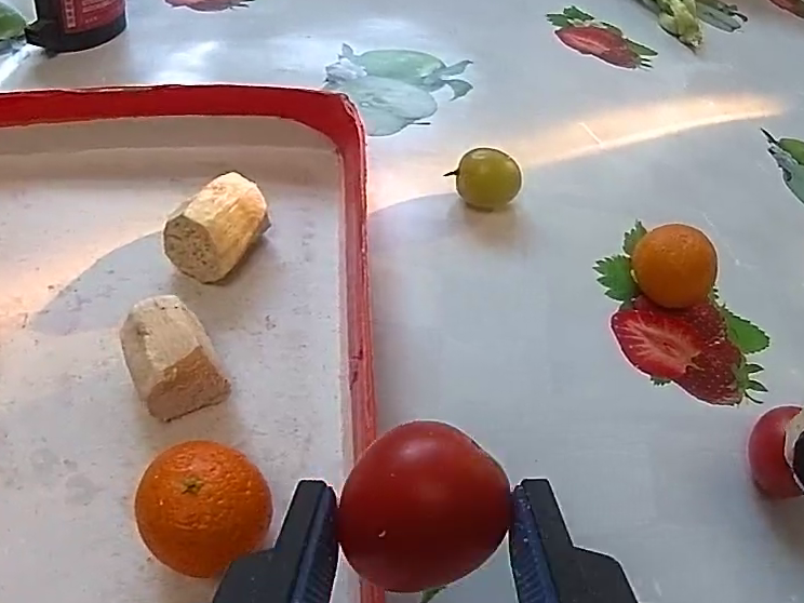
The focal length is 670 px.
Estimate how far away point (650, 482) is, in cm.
20.8
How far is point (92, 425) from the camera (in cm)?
19.1
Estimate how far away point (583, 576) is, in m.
0.091
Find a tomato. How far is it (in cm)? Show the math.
Pixel: (421, 504)
Opposite edges: (357, 574), (482, 449)
Span in the image = √((482 - 357)² + (574 - 449)²) = 177 px
Physical span ≈ 3.3 cm
Distance = focal length × physical span / span in the image = 670 × 3.3 / 177 = 12.5 cm
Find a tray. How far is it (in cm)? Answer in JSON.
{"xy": [22, 537], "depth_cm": 16.3}
